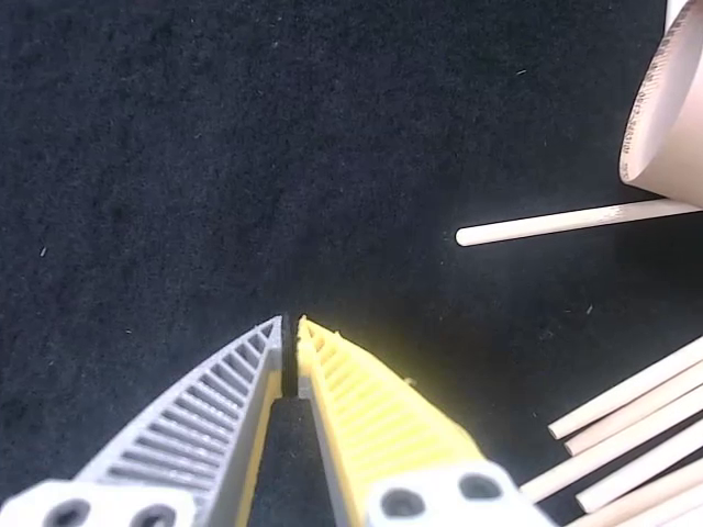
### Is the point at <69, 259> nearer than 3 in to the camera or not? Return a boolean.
False

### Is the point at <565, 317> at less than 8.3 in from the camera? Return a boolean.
True

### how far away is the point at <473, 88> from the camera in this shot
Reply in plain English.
The camera is separated from the point at <473, 88> by 6.9 in.

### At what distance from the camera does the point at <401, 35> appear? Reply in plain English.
The depth at the point at <401, 35> is 7.1 in.

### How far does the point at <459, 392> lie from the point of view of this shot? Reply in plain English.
The point at <459, 392> lies at roughly 6.2 in from the camera.

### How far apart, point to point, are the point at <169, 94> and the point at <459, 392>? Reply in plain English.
In the real scene, the point at <169, 94> and the point at <459, 392> are separated by 5.6 in, point to point.

